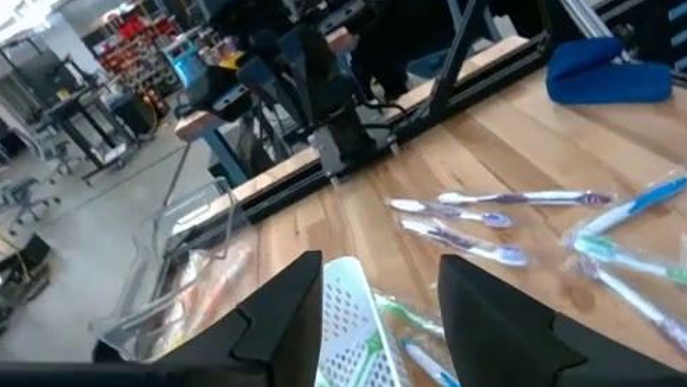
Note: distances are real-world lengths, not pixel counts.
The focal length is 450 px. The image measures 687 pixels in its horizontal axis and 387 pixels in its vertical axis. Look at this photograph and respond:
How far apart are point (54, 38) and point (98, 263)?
3170 millimetres

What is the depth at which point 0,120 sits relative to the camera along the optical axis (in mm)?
5083

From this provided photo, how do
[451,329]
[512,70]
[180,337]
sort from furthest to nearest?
[512,70], [180,337], [451,329]

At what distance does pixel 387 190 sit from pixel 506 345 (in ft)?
1.871

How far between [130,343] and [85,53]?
571.7 centimetres

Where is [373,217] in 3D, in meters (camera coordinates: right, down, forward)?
(0.040, 0.033, 0.600)

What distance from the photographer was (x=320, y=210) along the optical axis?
2.252ft

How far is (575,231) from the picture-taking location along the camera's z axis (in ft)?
1.378

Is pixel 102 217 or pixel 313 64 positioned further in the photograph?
pixel 102 217

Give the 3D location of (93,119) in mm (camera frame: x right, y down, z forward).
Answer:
(-3001, -893, 5394)

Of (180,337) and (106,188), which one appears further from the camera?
(106,188)

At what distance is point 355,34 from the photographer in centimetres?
43.1

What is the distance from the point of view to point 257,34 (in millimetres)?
398

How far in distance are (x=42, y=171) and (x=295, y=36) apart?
6171 millimetres

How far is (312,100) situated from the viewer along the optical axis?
38.1cm

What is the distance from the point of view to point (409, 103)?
2.658 feet

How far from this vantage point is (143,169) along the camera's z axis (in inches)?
194.70

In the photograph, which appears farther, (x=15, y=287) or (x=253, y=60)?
(x=15, y=287)

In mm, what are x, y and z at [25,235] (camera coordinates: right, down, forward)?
(-3167, 423, 4433)

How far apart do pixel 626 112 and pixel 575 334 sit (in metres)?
0.554

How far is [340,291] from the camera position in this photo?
1.381 feet

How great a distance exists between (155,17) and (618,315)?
6.049 metres

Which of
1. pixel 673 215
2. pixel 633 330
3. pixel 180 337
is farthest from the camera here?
pixel 180 337
